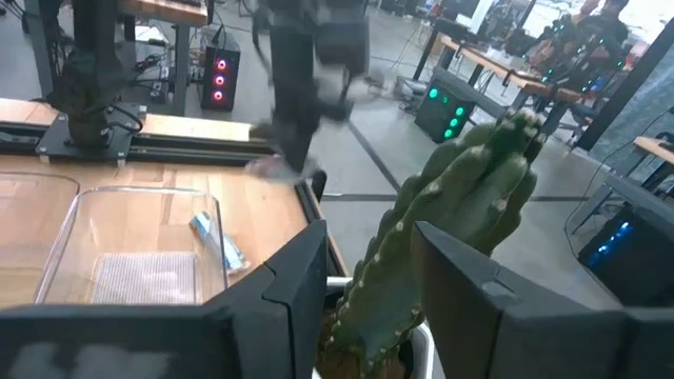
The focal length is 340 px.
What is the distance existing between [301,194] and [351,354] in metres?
0.419

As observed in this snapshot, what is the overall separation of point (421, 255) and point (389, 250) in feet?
0.354

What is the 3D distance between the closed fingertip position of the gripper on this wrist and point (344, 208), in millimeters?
2049

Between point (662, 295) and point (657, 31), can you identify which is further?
point (657, 31)

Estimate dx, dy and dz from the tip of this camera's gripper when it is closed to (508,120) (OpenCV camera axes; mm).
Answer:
(68, -50, 46)

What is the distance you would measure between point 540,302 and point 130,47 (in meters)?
3.370

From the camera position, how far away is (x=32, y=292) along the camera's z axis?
1.268 ft

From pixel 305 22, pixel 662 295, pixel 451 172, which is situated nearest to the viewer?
pixel 451 172

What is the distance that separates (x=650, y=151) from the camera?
7.728ft

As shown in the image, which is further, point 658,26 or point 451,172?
point 658,26

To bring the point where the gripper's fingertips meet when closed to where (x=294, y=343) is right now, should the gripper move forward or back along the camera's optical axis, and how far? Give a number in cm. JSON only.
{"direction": "back", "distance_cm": 4.0}

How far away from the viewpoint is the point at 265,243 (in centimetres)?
55.2

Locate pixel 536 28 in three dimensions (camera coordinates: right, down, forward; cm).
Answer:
(197.8, -157.4, 331.8)

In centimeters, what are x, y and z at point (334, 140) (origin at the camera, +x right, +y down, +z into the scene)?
(-2.1, -40.4, 289.5)

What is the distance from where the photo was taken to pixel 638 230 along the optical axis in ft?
6.999

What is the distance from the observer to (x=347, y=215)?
2.112 metres

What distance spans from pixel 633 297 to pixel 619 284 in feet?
0.316

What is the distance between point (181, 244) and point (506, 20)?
3983 mm

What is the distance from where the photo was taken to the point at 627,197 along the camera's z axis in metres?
2.267

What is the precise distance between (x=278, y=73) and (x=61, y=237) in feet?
0.981

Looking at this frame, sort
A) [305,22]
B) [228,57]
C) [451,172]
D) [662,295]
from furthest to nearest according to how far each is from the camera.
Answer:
[228,57] → [662,295] → [305,22] → [451,172]

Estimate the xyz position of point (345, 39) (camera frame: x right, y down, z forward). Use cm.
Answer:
(1.1, -18.2, 41.3)

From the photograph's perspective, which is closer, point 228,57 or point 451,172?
point 451,172

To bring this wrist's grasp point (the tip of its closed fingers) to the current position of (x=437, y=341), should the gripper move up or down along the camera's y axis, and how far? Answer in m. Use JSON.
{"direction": "down", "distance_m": 0.021}

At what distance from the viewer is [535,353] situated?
0.162ft

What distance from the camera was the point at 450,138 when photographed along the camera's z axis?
3533 millimetres

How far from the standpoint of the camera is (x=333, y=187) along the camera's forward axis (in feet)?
7.570
